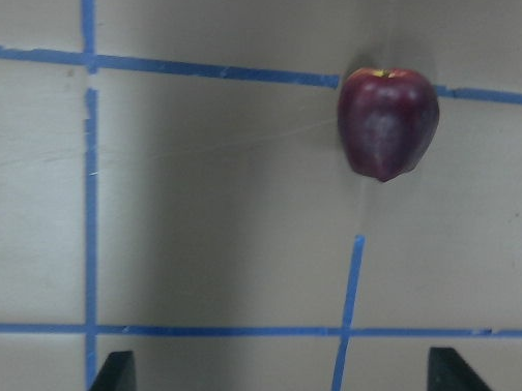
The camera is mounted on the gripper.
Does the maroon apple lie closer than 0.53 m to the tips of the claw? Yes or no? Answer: Yes
